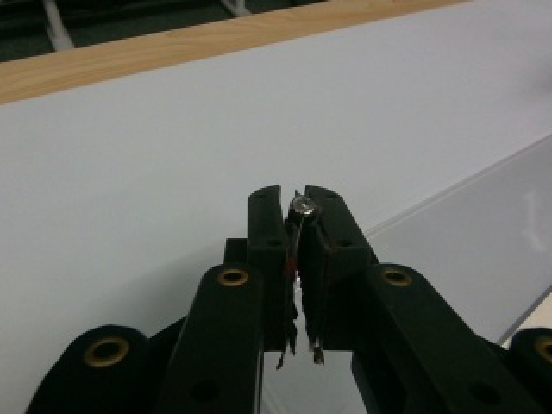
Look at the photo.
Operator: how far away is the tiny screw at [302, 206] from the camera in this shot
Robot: 9.6 centimeters
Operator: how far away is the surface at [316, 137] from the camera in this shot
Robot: 20.6 centimeters
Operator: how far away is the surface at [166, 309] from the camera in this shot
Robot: 13.3 centimeters
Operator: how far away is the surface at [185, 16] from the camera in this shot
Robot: 158.1 centimeters
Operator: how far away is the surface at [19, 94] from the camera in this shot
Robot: 22.4 centimeters
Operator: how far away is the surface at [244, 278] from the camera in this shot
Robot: 7.2 centimeters
